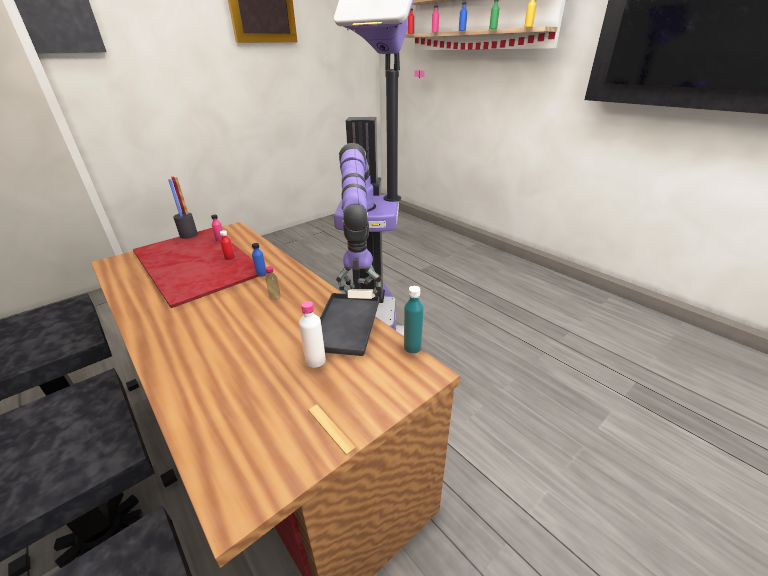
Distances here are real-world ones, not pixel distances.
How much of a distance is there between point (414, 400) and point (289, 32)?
10.915 feet

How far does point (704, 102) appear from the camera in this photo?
196.6cm

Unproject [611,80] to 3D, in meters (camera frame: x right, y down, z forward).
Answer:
(1.335, -1.217, 2.214)

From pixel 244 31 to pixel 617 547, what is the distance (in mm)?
3823

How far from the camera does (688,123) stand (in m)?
2.181

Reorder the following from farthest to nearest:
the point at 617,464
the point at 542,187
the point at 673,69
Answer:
the point at 542,187, the point at 673,69, the point at 617,464

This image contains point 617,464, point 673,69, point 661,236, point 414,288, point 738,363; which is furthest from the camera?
point 661,236

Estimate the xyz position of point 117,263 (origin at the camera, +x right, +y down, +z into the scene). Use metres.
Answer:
(-1.190, -0.109, 1.685)

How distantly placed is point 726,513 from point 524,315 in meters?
1.348

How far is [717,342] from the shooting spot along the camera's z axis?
230.1 centimetres

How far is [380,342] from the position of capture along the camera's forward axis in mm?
1205

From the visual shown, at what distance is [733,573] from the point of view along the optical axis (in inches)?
51.09

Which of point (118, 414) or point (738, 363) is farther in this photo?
point (738, 363)

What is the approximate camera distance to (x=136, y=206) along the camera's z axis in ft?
9.649

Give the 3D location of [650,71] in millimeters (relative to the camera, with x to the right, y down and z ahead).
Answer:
(1458, -1184, 2064)

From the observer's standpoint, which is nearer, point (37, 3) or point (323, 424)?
point (323, 424)

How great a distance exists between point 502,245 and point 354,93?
211.3 cm

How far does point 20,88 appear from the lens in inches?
88.60

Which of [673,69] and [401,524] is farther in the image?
[673,69]

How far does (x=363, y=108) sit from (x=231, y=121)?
1393mm

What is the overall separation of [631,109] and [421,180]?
6.487 feet

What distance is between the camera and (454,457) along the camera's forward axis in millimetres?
1681

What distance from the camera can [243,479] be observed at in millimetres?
826
